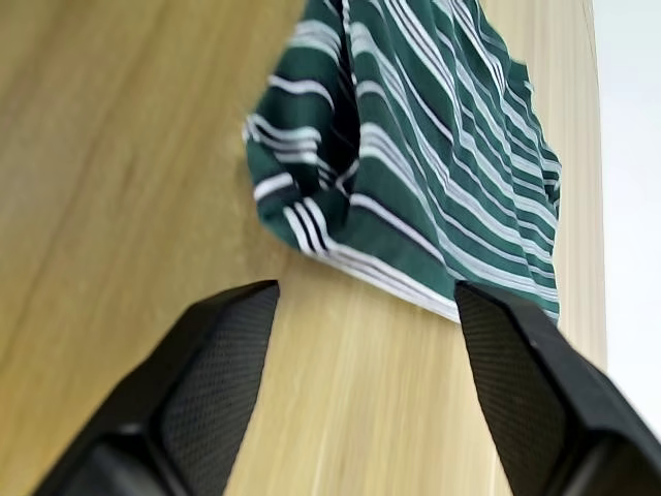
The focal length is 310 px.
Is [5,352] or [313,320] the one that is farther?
[313,320]

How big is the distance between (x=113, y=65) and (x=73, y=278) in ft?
0.211

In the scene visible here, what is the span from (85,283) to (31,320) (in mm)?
15

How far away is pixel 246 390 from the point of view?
7.9 centimetres

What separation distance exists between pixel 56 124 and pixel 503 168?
0.978ft

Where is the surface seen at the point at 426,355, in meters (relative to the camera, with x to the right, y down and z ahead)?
(0.055, 0.053, 0.186)

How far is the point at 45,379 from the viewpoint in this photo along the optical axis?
81mm

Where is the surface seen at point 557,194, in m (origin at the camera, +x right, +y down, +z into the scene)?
(0.243, -0.079, 0.342)

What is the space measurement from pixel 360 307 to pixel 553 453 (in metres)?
0.101

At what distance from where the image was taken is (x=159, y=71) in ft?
0.334

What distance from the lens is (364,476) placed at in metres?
0.148

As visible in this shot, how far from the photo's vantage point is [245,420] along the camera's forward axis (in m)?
0.079

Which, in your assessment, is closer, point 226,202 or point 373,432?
point 226,202

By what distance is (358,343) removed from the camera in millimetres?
151

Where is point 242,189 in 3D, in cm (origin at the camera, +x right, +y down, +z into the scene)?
(-3.3, -2.8, 11.4)

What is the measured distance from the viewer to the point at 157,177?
0.099 meters

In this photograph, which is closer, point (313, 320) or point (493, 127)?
point (313, 320)

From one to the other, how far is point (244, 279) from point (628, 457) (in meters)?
0.105

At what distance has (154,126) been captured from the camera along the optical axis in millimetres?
100

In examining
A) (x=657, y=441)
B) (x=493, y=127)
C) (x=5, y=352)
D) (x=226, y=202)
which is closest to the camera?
(x=657, y=441)

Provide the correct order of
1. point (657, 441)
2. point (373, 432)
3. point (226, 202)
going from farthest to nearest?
point (373, 432) > point (226, 202) > point (657, 441)

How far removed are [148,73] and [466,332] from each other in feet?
0.419

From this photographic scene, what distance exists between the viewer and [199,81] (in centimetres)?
10.9
